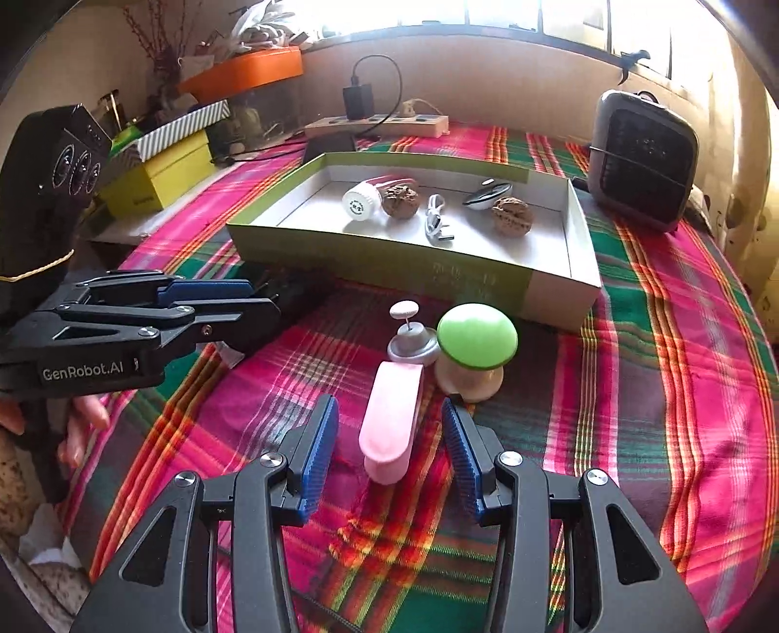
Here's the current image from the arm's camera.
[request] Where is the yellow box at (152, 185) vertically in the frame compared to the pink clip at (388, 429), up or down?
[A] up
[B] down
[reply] [A] up
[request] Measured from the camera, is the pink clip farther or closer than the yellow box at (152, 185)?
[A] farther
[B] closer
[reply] [B] closer
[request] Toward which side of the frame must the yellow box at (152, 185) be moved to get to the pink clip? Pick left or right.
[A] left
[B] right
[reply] [B] right
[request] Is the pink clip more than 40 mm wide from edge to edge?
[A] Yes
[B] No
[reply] [B] No
